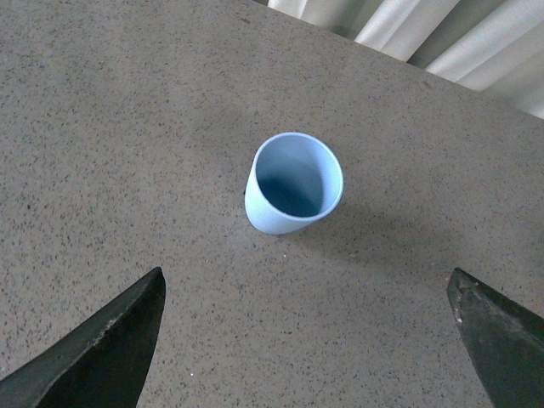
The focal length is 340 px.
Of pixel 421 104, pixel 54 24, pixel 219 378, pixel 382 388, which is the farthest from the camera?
pixel 421 104

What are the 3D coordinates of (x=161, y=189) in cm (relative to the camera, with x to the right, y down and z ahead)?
(-11.4, -2.0, 35.1)

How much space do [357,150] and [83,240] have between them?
325mm

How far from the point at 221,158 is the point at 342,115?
0.176 meters

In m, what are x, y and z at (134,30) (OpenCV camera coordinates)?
(-0.167, -0.217, 0.408)

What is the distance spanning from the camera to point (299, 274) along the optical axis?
1.172 ft

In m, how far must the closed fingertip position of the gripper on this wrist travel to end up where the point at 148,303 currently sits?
0.043

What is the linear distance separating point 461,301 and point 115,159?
0.343m

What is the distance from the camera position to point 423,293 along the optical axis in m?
0.388

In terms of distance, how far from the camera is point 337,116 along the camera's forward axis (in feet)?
1.447

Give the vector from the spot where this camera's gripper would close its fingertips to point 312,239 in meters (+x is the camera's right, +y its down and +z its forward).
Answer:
(0.036, 0.012, 0.273)

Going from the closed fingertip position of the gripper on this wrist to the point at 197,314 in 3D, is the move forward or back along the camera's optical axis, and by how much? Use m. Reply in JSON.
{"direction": "forward", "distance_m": 0.218}

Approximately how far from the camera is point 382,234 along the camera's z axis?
0.400 meters

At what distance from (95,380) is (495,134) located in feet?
1.956

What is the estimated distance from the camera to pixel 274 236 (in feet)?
1.195

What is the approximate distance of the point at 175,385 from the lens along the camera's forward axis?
0.974 ft

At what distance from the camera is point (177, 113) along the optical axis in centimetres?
38.5

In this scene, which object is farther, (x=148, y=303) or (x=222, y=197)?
(x=222, y=197)

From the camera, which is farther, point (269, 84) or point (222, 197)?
point (269, 84)

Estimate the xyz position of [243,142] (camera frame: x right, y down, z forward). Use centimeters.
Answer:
(-3.3, -7.7, 39.3)

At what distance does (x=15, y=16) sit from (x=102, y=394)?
1.542ft

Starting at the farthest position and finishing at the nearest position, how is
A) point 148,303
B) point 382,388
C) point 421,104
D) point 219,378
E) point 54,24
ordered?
point 421,104 → point 54,24 → point 382,388 → point 219,378 → point 148,303

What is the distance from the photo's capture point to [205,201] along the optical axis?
1.177ft

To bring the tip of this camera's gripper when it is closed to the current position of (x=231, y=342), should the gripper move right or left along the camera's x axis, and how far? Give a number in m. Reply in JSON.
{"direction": "left", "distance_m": 0.047}

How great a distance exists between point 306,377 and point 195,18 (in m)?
0.446

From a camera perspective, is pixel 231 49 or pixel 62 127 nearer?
pixel 62 127

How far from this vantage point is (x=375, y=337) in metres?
0.356
